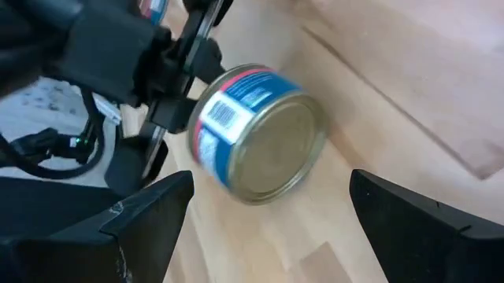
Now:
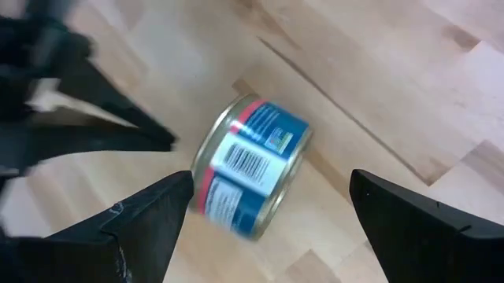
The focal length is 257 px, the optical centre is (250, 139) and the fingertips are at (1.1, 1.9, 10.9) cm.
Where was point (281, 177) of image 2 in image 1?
[247, 127]
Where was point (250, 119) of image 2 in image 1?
[240, 80]
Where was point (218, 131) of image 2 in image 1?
[211, 90]
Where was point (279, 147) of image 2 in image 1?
[252, 102]
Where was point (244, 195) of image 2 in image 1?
[219, 144]
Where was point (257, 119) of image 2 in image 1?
[245, 81]
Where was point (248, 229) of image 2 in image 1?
[223, 178]
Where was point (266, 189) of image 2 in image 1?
[232, 137]
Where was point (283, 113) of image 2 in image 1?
[275, 78]
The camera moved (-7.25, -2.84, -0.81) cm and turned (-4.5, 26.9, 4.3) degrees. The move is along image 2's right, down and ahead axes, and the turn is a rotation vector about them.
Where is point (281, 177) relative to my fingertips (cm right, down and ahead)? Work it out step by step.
In image 1: (247, 127)
Lens distortion: small
With the camera's turn undone = (247, 127) rotated by (4.5, -26.9, -4.3) degrees = (113, 109)
Disparity in x = 113 - 281 = -168 px
Pixels from centre = 113 - 250 = -137 px
Depth = (focal length × move right - pixels from centre × move ahead) / disparity = (257 × (-7.25) - (-137) × (-0.81)) / (-168) = (-1863.25 - 110.97) / (-168) = -1974.22 / (-168) = 11.8 cm
Right of the camera = (x - centre x) × depth / focal length = (281 - 250) × 11.8 / 257 = 1.4 cm
Down from the camera = (y - centre y) × depth / focal length = (177 - 139) × 11.8 / 257 = 1.7 cm
From the fingertips = (right, down, depth) - fingertips = (1.4, 1.7, 11.8) - (1.1, 1.9, 10.9) = (0.3, -0.2, 0.9) cm
Between the fingers? maybe
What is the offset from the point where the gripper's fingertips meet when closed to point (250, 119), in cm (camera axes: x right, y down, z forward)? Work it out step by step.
In image 1: (240, 80)
Lens distortion: small
With the camera's turn undone = (240, 80) rotated by (4.5, -26.9, -4.3) degrees = (98, 53)
Disparity in x = 98 - 250 = -152 px
Pixels from centre = 98 - 250 = -152 px
Depth = (focal length × move right - pixels from centre × move ahead) / disparity = (257 × (-7.25) - (-152) × (-0.81)) / (-152) = (-1863.25 - 123.12) / (-152) = -1986.37 / (-152) = 13.1 cm
Right of the camera = (x - centre x) × depth / focal length = (250 - 250) × 13.1 / 257 = 0.0 cm
Down from the camera = (y - centre y) × depth / focal length = (119 - 139) × 13.1 / 257 = -1.0 cm
From the fingertips = (right, down, depth) - fingertips = (0.0, -1.0, 13.1) - (1.1, 1.9, 10.9) = (-1.1, -2.9, 2.2) cm
Between the fingers? no
